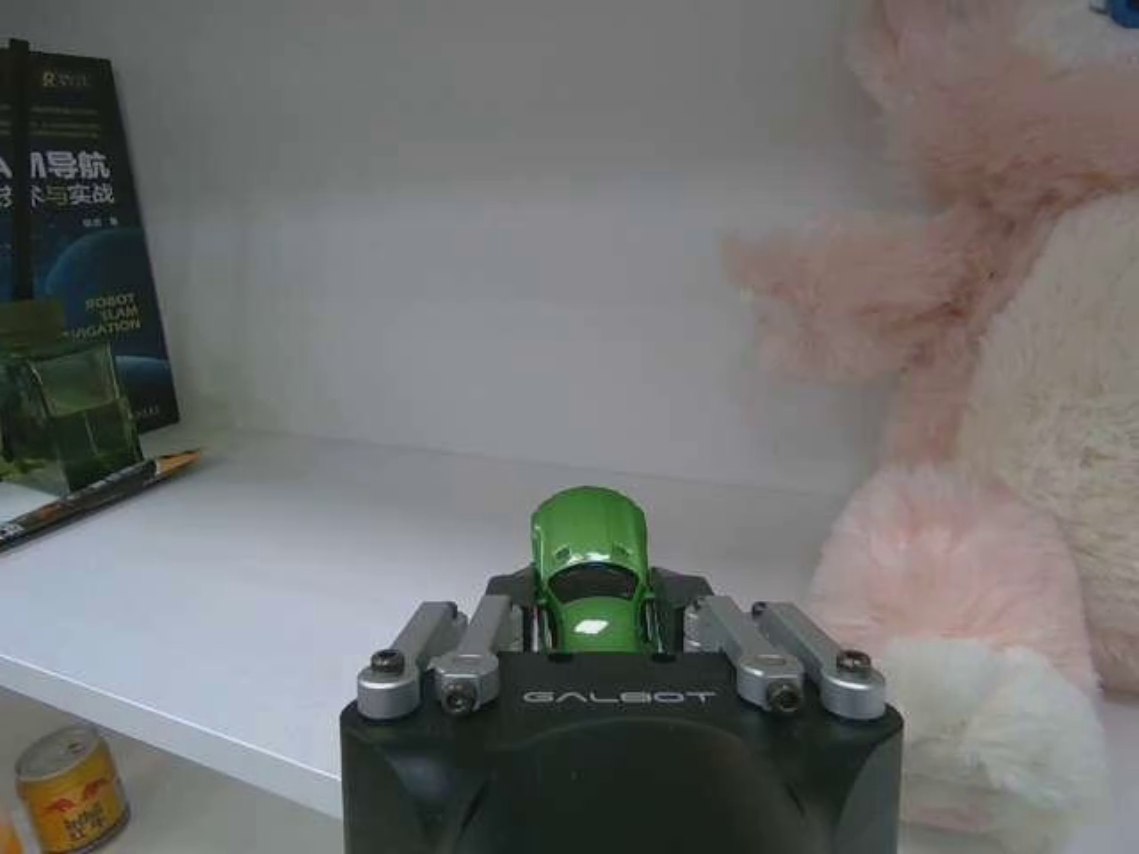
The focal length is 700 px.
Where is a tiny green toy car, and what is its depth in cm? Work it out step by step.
Location: (588, 532)
Opposite edges: (535, 576), (649, 566)
Size in the image = sqrt((649 - 535)^2 + (576 - 566)^2) = 114 px
Physical size: about 3.4 cm
Distance from the camera = focal length * physical size / size in the image = 700 * 3.4 / 114 = 20.9 cm
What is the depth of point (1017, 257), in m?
0.216
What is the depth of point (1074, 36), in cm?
19.5
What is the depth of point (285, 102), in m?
0.417
